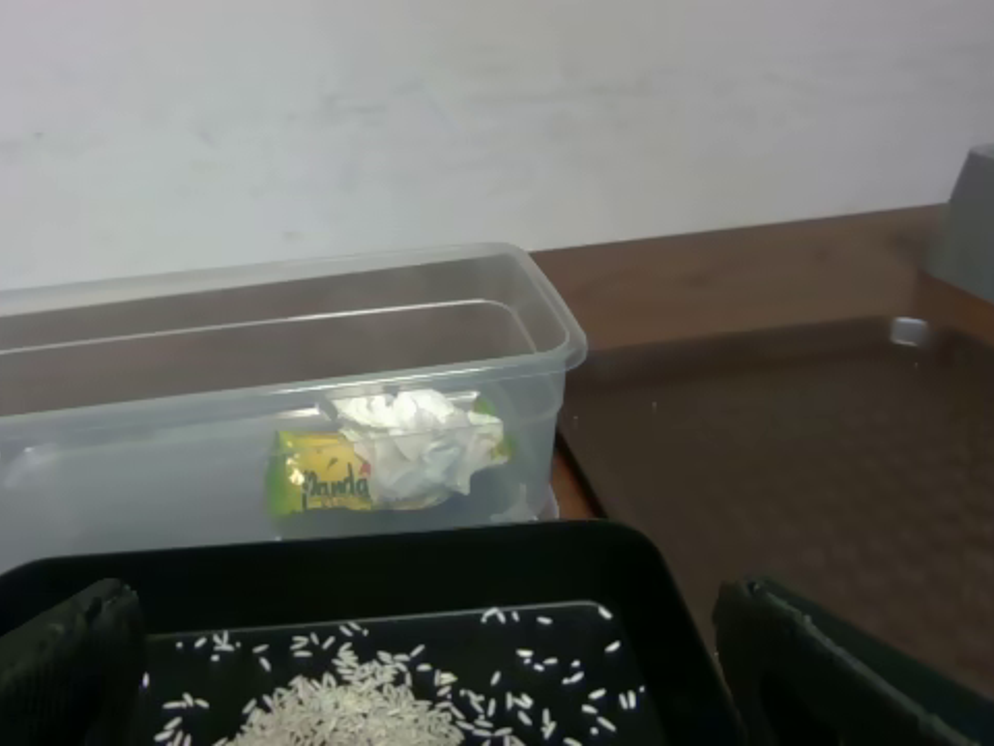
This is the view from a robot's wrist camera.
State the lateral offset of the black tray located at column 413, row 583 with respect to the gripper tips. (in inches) 0.2 in left.
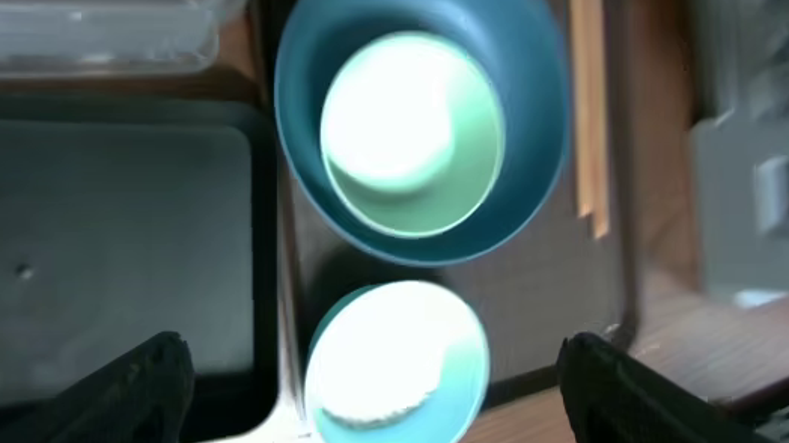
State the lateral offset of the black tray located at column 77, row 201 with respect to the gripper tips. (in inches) 6.6 in left.
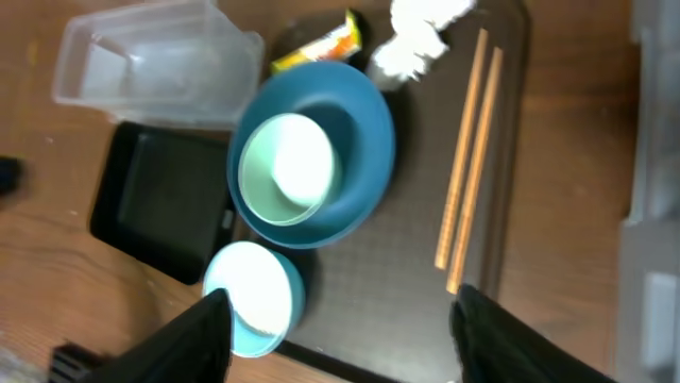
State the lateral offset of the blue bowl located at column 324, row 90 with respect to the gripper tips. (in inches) 0.6 in left.
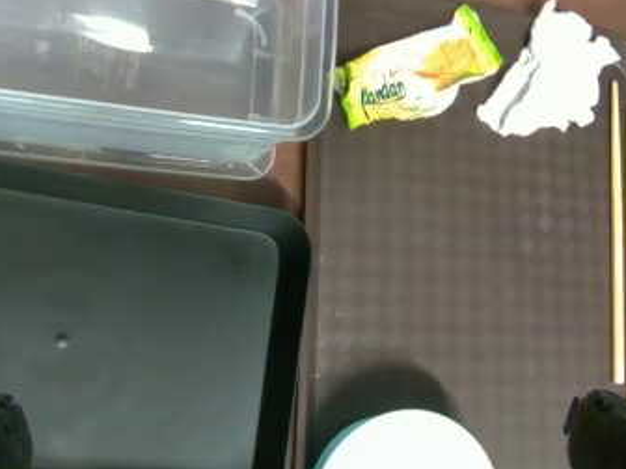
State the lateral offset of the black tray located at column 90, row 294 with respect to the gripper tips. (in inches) 4.8 in left.
